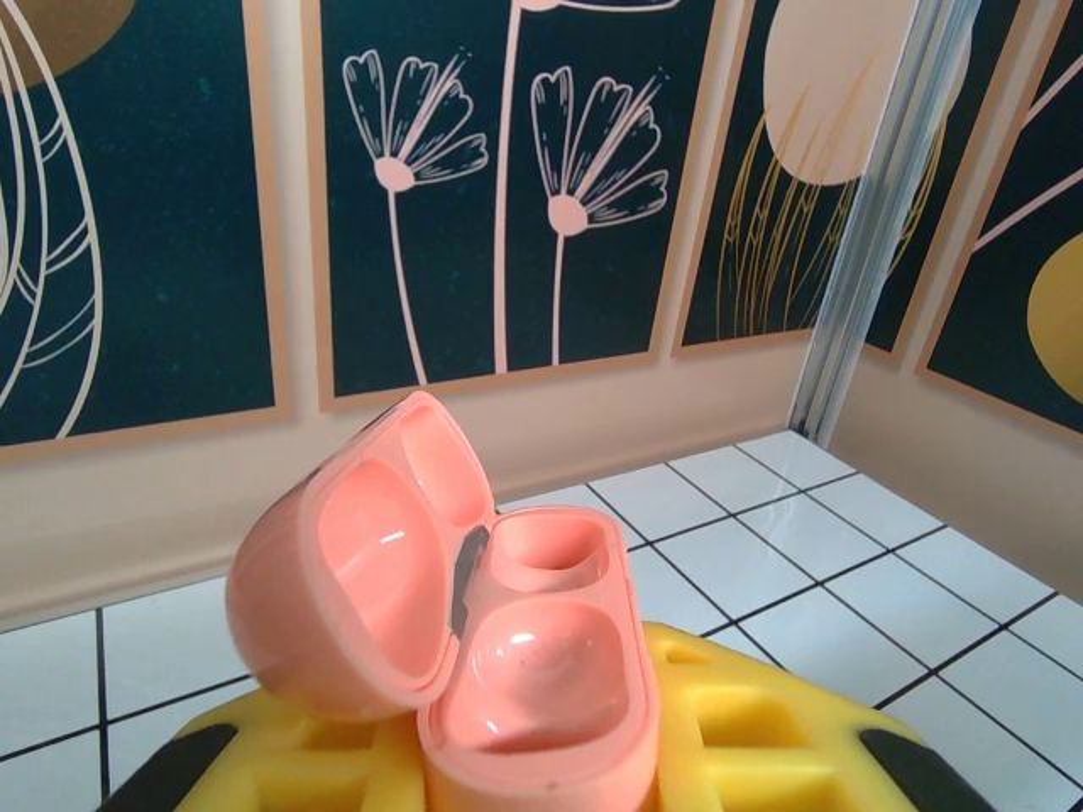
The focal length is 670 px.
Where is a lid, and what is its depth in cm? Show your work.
Pixel: (384, 528)
Opposite edges: (300, 484), (452, 662)
Apparent size = √((452 − 300)² + (662 − 484)²) = 234 px
True size ≈ 2.4 cm
Depth = focal length × true size ÷ apparent size = 670 × 2.4 ÷ 234 = 6.9 cm
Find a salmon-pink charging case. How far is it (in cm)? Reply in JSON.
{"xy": [384, 596], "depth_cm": 6.7}
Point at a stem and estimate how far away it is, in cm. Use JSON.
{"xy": [393, 212], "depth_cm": 46.9}
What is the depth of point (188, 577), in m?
0.486
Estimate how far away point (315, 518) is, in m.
0.060
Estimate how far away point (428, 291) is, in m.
0.510
